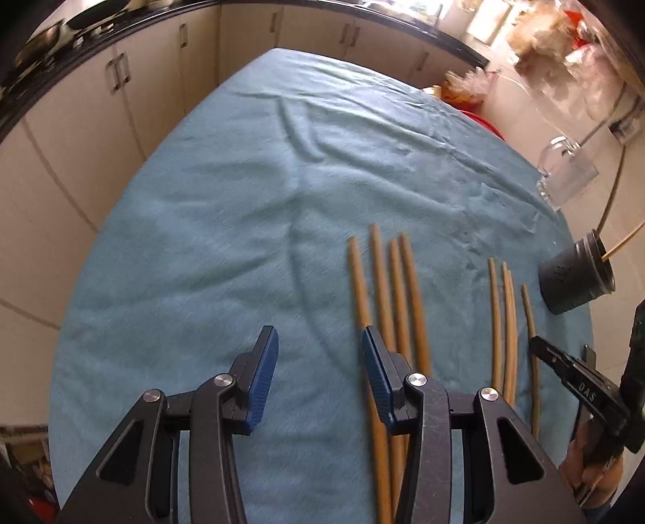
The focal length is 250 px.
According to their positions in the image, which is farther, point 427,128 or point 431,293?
point 427,128

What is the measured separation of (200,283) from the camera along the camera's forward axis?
0.138m

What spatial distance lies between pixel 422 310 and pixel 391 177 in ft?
0.410

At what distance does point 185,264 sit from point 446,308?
18.8 cm

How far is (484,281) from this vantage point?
0.194 meters

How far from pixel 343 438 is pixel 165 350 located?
4.53 inches

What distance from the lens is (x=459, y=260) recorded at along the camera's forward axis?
0.640 feet

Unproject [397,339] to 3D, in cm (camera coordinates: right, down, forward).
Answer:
(5.1, 4.7, 15.4)

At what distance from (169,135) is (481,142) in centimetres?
46.6

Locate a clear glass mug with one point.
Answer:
[564,177]

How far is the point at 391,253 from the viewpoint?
0.178 m

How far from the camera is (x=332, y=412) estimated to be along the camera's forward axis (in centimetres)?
12.6

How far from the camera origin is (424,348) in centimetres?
15.1

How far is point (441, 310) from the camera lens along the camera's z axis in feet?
0.560

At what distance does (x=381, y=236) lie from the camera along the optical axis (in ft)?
0.601

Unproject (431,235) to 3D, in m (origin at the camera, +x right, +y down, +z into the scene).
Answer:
(0.096, -0.028, 0.197)

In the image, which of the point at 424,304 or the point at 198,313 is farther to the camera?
the point at 424,304

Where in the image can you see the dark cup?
(577,278)

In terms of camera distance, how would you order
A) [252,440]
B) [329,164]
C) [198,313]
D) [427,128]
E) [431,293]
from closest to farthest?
1. [252,440]
2. [198,313]
3. [431,293]
4. [329,164]
5. [427,128]
